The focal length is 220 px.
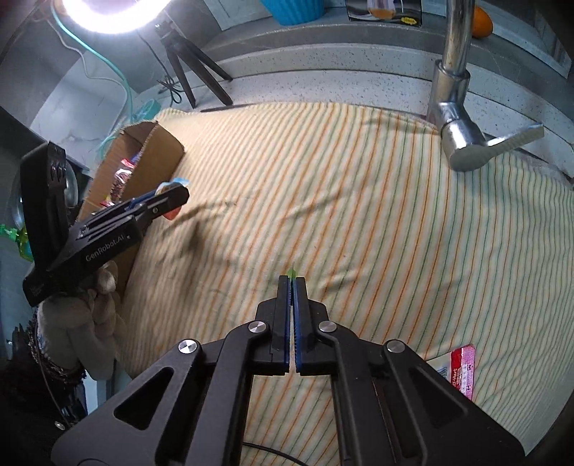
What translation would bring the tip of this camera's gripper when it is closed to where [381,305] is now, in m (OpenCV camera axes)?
(0.069, 0.022, 0.018)

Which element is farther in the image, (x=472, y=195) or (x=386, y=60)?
(x=386, y=60)

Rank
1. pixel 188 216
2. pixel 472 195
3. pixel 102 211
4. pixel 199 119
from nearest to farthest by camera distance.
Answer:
pixel 472 195 < pixel 102 211 < pixel 188 216 < pixel 199 119

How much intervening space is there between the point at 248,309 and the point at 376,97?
305 millimetres

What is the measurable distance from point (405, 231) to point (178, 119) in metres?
0.41

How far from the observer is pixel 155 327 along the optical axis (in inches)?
8.19

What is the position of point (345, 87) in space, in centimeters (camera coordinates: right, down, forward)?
(8.6, -20.9, 27.5)

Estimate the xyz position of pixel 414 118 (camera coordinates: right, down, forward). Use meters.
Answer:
(0.132, -0.113, 0.183)

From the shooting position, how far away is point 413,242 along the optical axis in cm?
15.2

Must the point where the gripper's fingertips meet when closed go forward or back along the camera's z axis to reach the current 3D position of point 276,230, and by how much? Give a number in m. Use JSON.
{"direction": "forward", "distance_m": 0.064}

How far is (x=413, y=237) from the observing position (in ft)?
0.50

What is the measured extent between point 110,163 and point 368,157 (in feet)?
1.37

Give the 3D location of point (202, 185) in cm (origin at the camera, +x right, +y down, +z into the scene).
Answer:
(-10.1, -4.8, 24.3)

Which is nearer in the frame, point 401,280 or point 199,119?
point 401,280

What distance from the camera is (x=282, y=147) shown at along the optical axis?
0.23 m

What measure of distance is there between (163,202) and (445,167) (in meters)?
0.25

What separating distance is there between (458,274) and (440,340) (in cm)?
5.3

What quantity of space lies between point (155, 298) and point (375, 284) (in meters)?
0.24

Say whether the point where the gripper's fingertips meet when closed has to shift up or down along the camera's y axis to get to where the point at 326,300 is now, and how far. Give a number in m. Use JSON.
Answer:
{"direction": "down", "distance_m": 0.021}

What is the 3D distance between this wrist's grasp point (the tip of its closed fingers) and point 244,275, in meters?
0.07

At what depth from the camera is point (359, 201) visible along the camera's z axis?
0.585 ft

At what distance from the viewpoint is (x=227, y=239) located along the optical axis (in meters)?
0.21

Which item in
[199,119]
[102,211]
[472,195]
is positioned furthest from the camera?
[199,119]

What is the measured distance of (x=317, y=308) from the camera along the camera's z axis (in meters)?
0.09

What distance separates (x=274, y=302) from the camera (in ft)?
0.32

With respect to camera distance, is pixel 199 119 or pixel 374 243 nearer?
pixel 374 243

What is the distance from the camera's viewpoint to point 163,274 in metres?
0.23
